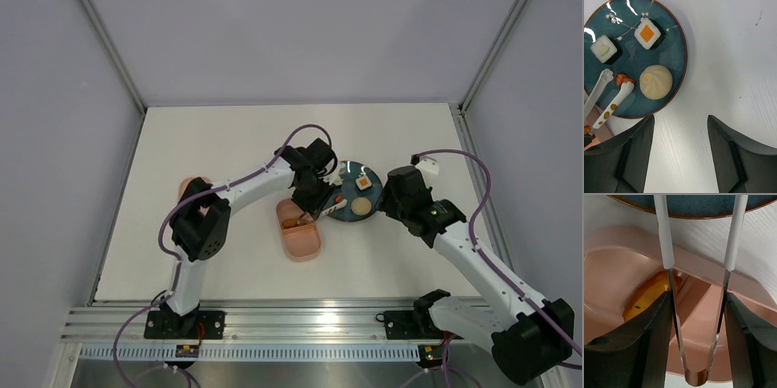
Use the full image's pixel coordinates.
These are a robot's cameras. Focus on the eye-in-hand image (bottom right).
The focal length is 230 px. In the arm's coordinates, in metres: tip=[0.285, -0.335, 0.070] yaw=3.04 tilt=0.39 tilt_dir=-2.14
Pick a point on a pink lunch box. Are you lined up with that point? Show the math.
Pink lunch box: pixel (589, 276)
Spot straight below the gripper: (688, 257)
Offset right in the picture ≈ -0.082 m
Offset up in the picture ≈ -0.011 m
Picture right, in the arm's axes = (cos(yaw), sin(yaw)) = (cos(3.04), sin(3.04)) = (-0.995, 0.101)
Picture up, in the arm's axes = (-sin(yaw), cos(yaw)) = (-0.101, -0.995)
Move = offset right * picture right + offset up * picture up = -0.082 * (-0.995, 0.101) + (-0.011) * (-0.101, -0.995) = (0.083, 0.003) m
Goal = tip + move = (0.285, -0.335) + (0.083, 0.003) = (0.368, -0.332) m
Distance to move = sqrt(0.083^2 + 0.003^2) = 0.083 m
Lined up (within 0.02 m)? 0.083 >= 0.02, so no
